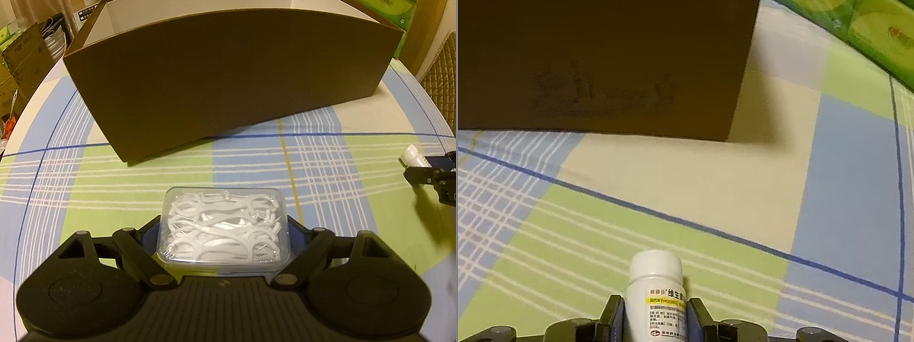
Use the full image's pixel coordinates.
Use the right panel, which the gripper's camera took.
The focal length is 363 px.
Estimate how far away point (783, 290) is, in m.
0.175
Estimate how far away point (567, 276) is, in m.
0.178
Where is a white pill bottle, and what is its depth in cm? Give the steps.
Location: (655, 311)
Endpoints: (625, 307), (685, 307)
Apparent size = 685 - 625 = 60 px
Physical size ≈ 2.2 cm
Depth = focal length × physical size / apparent size = 363 × 2.2 / 60 = 13.3 cm
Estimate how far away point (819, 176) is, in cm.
21.9
